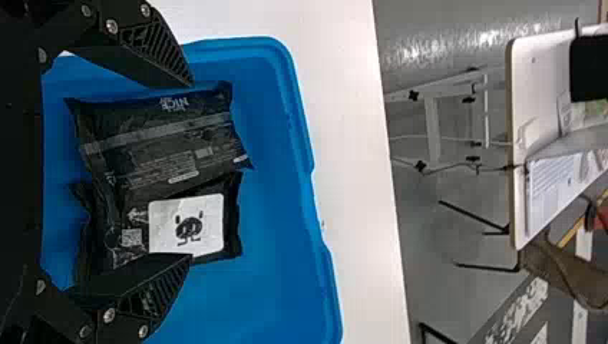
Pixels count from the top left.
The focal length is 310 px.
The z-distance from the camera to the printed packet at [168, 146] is 9 in.
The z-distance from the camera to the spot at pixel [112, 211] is 9 in.
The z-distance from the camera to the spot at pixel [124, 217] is 9 in.
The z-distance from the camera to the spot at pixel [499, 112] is 87 in.
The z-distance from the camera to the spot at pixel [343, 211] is 16 in.
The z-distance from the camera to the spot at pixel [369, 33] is 16 in.
